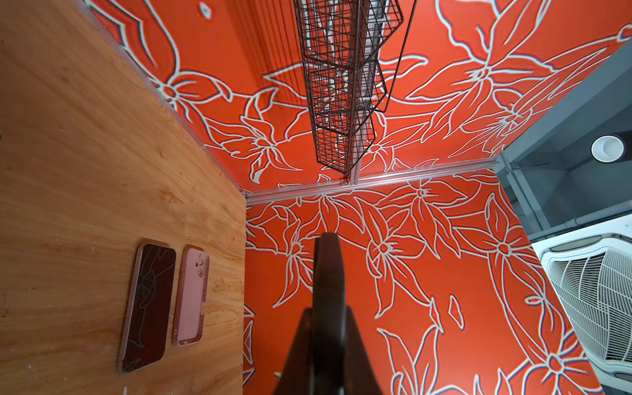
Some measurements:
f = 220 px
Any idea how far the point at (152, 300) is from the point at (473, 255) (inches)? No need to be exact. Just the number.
33
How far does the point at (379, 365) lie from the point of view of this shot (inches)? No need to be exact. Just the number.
26
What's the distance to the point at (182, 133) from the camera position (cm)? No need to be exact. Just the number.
47
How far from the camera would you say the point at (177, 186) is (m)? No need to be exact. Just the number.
0.43
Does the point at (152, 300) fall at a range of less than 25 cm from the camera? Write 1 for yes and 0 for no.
0
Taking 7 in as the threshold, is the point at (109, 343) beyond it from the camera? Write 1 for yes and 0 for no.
1
